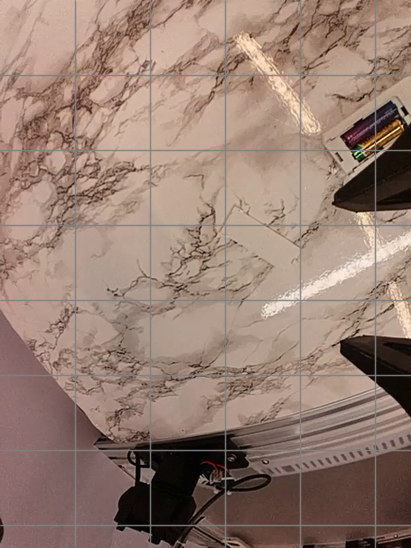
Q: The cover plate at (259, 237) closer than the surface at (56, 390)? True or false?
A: True
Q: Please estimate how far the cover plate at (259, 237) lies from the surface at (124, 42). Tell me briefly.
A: They're about 20.4 centimeters apart.
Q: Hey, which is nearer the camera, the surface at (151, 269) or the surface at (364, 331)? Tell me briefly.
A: Going with the surface at (364, 331).
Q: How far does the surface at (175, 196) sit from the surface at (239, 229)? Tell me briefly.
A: Close to 5.9 centimeters.
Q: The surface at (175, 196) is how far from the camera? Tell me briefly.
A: 23.5 centimeters.
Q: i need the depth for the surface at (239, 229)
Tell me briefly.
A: Estimated at 22.9 centimeters.
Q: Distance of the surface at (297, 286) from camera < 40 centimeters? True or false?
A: True
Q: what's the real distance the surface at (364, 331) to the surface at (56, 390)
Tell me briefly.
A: Around 50.1 centimeters, point to point.
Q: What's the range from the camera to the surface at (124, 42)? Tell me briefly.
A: Its depth is about 18.6 centimeters.
